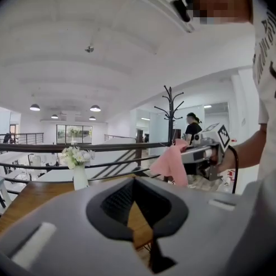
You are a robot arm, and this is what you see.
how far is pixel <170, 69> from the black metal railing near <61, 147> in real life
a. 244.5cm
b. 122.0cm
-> a. 244.5cm
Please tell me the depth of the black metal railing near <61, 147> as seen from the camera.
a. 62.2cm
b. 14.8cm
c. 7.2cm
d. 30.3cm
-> a. 62.2cm
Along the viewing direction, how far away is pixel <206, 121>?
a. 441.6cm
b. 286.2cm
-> b. 286.2cm
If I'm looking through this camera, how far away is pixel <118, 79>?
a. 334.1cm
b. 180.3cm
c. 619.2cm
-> a. 334.1cm
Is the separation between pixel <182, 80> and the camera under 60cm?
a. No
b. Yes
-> a. No
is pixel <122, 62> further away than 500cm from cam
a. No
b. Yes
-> a. No
